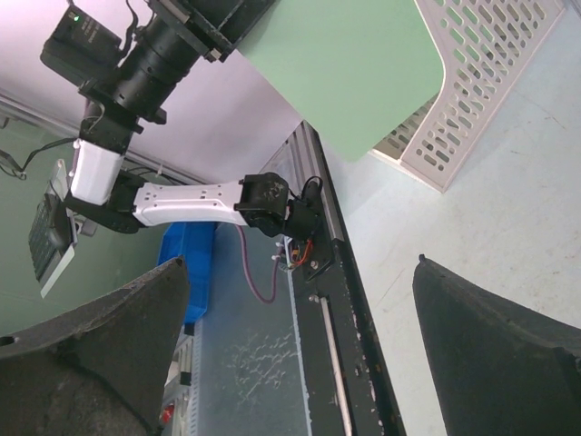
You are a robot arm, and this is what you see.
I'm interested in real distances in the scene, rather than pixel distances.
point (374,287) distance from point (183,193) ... 0.344 m
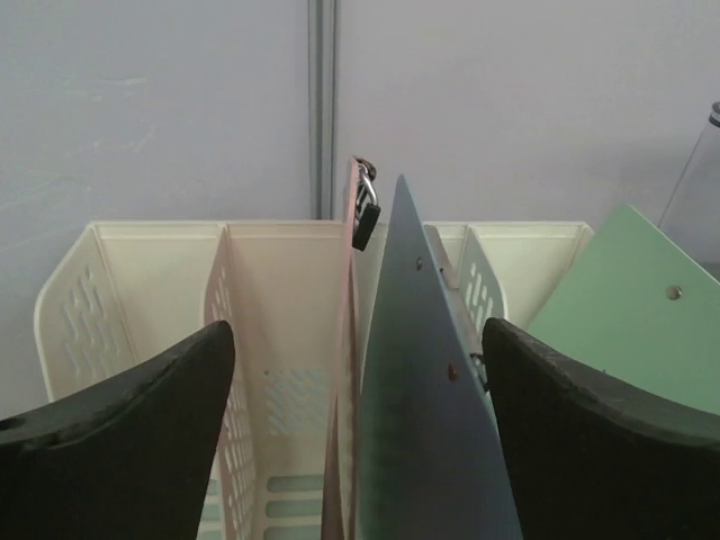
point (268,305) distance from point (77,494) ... 0.272 m
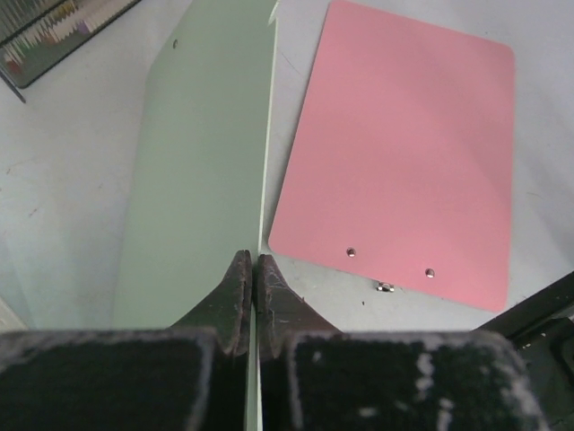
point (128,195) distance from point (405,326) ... 0.271 m
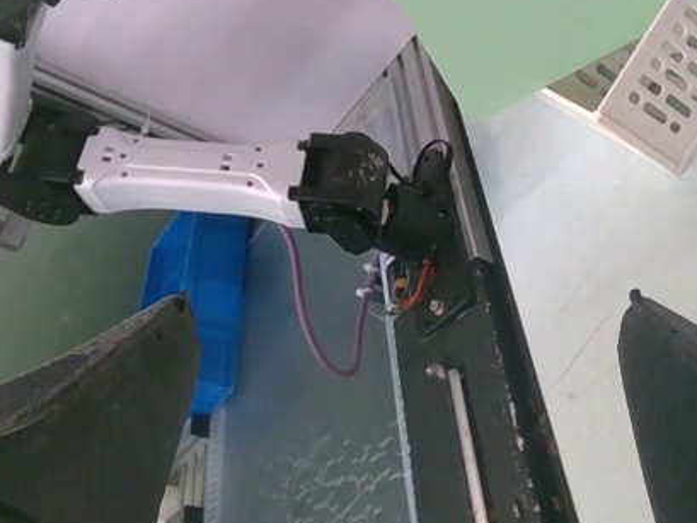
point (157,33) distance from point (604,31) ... 0.565 m
